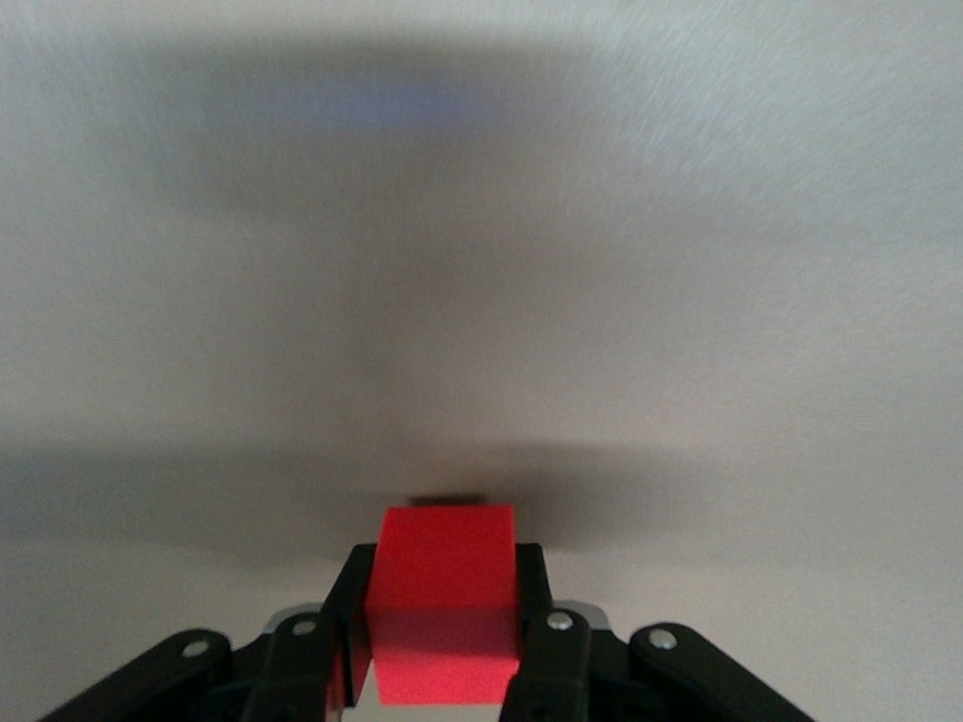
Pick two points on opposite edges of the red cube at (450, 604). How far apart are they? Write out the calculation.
True size ≈ 3.4 cm
Edges: (364, 607), (518, 603)
Size in pixels = √((518 − 364)² + (607 − 603)²) = 154 px
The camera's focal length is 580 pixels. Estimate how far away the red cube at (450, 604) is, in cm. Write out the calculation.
Depth = focal length × true size ÷ size in pixels = 580 × 3.4 ÷ 154 = 12.8 cm
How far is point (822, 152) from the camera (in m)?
0.124
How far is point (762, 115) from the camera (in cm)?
12.2
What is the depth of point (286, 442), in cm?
15.6
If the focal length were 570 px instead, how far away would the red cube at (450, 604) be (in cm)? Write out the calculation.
Depth = focal length × true size ÷ size in pixels = 570 × 3.4 ÷ 154 = 12.6 cm
